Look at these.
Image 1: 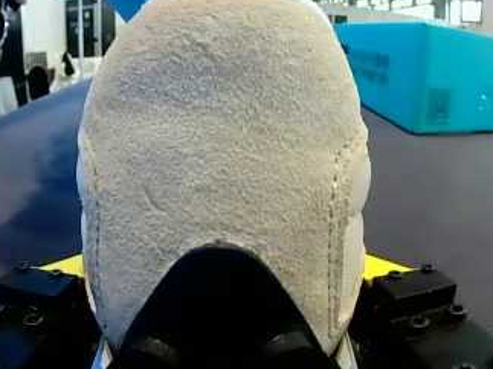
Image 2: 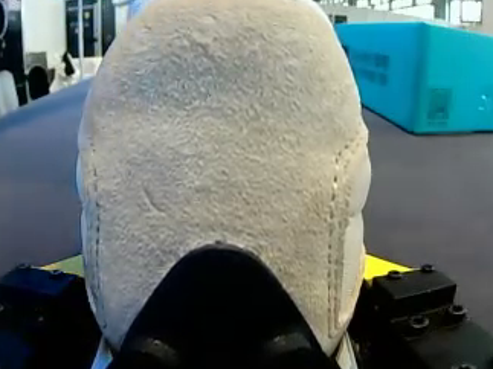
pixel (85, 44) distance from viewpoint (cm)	387
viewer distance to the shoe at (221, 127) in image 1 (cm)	6
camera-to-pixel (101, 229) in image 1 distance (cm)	6
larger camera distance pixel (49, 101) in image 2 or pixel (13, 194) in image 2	pixel (49, 101) in image 2
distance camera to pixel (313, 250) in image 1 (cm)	6
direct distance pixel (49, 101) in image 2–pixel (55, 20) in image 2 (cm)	438
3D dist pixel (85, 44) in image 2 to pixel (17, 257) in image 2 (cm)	475
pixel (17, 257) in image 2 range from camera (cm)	15
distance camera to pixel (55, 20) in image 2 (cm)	357
